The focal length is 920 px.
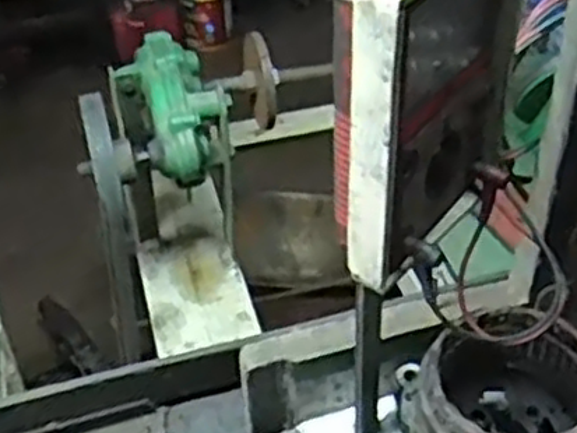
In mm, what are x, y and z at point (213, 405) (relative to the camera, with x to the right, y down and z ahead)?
(-60, 154, 764)

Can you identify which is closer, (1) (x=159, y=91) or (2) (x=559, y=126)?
(2) (x=559, y=126)

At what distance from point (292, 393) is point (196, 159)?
0.25 metres

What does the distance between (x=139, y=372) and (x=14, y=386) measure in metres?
0.53

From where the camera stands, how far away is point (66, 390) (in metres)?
0.73

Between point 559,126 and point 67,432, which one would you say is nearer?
point 559,126

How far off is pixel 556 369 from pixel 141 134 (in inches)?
17.96

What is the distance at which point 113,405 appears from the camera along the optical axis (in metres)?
0.74

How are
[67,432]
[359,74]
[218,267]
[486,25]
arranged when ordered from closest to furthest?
1. [359,74]
2. [486,25]
3. [67,432]
4. [218,267]

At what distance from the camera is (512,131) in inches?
40.37

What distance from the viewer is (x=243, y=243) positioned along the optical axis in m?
2.10

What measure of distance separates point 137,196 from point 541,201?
1.562ft

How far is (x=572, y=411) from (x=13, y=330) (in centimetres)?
148.8

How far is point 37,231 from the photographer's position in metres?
2.12

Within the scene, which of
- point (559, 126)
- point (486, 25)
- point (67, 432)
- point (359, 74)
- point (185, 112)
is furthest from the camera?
point (185, 112)

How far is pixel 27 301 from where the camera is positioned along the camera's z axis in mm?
1988

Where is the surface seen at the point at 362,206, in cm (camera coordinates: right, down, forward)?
(3.7, -0.5, 45.6)

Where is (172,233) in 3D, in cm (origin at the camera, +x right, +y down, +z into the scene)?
(-12.7, 1.9, 103.6)

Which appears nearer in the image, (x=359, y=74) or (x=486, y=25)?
(x=359, y=74)

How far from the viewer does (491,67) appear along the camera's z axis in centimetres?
48.7

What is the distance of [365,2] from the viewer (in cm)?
38.0

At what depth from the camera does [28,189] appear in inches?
85.37

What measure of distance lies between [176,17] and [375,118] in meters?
2.29
